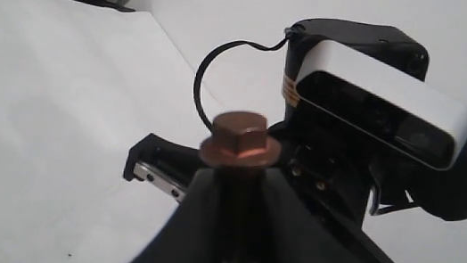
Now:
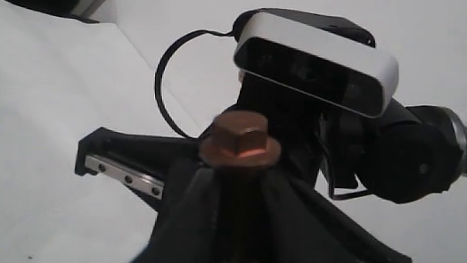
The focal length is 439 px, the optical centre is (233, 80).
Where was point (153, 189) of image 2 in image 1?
hidden
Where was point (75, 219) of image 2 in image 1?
[111, 216]
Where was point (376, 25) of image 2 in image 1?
[417, 24]
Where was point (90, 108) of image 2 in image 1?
[126, 101]
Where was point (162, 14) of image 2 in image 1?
[197, 5]
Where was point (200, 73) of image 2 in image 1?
[232, 66]
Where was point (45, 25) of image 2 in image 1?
[84, 15]
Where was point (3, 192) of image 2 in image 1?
[44, 188]
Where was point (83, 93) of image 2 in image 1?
[119, 85]
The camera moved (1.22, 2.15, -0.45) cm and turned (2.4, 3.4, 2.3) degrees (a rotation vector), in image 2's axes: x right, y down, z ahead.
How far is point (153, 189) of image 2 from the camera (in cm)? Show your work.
Match in image 1: hidden, so can't triangulate
Estimated depth ≈ 21.3 cm
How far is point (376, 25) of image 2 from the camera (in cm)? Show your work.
Match in image 1: (417, 24)
Lens distortion: small
With the camera's turn undone = (417, 24) rotated by (-2.4, -3.4, -2.3) degrees = (384, 37)
Disparity in y = 37 - 25 = 12 px
Pixels from centre = 37 - 80 = -43 px
Depth = (focal length * move down - pixels from centre * move ahead) / disparity = (439 * 2.15 - (-43) * (-0.45)) / 12 = (943.85 - 19.35) / 12 = 924.5 / 12 = 77.0 cm
